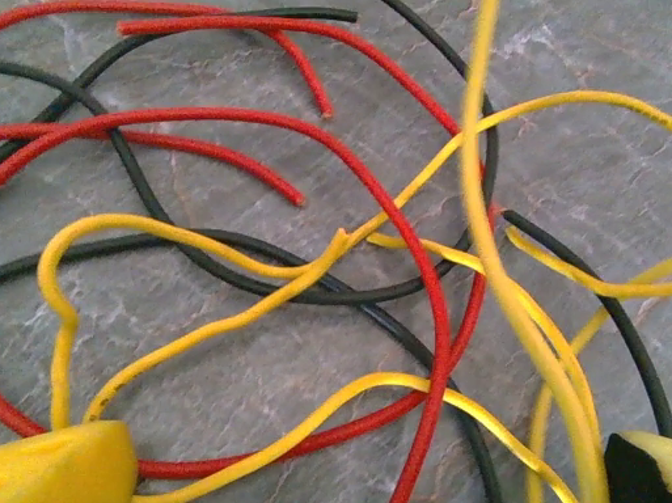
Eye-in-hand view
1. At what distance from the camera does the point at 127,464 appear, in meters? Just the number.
0.096
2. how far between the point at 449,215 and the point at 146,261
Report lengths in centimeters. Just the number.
7.9
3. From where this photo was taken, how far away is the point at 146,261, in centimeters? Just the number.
12.2
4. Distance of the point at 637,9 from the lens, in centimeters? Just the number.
19.9
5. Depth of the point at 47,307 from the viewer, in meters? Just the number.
0.114
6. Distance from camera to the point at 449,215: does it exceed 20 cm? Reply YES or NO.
NO
